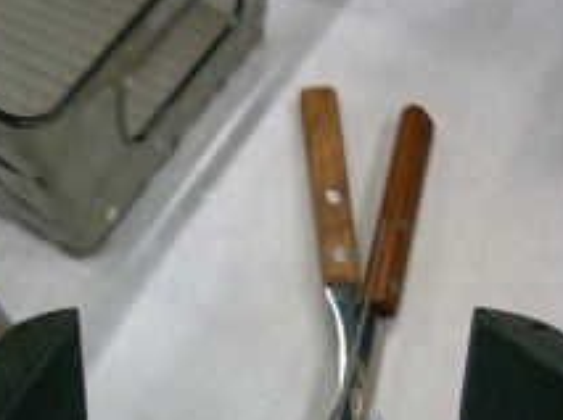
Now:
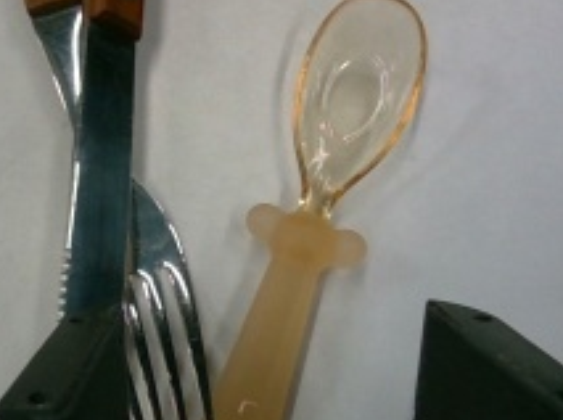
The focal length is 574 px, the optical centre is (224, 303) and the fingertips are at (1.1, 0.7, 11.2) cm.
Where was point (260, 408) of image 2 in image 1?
out of view
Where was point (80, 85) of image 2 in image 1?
[354, 335]
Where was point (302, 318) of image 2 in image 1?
out of view
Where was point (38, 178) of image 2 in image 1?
[302, 385]
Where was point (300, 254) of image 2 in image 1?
out of view
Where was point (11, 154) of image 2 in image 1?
[287, 364]
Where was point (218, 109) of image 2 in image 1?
[429, 373]
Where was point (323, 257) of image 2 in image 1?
out of view
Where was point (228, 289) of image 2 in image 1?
out of view
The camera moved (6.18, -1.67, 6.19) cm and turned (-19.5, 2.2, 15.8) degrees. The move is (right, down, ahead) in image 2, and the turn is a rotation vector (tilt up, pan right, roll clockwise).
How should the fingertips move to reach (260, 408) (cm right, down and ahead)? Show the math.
Same point in image 1: out of view, so can't triangulate
Depth ≈ 12.1 cm
Right of the camera = (x − centre x) × depth ÷ focal length = (260 − 224) × 12.1 ÷ 574 = 0.8 cm
Down from the camera = (y − centre y) × depth ÷ focal length = (408 − 303) × 12.1 ÷ 574 = 2.2 cm
Offset = (right, down, depth) − fingertips = (0.8, 2.2, 12.1) − (1.1, 0.7, 11.2) = (-0.3, 1.5, 0.9) cm
Would the fingertips close on that exact spot? maybe
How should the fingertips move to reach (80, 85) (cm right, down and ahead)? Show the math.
Same point in image 1: (354, 335)
Lens distortion: small
Corrected for the turn = (354, 335) rotated by (19.5, -2.2, -15.8) degrees = (313, 102)
Shift in x = 313 − 80 = 233 px
Pixels from centre = 313 − 224 = 89 px
Depth = (focal length × move right − pixels from centre × move ahead) ÷ shift = (574 × 6.18 − 89 × 6.19) ÷ 233 = (3547.32 − 550.91) ÷ 233 = 2996.41 ÷ 233 = 12.9 cm
Right of the camera = (x − centre x) × depth ÷ focal length = (80 − 224) × 12.9 ÷ 574 = -3.2 cm
Down from the camera = (y − centre y) × depth ÷ focal length = (85 − 303) × 12.9 ÷ 574 = -4.9 cm
Offset = (right, down, depth) − fingertips = (-3.2, -4.9, 12.9) − (1.1, 0.7, 11.2) = (-4.3, -5.6, 1.7) cm
Would the fingertips close on that exact spot? no
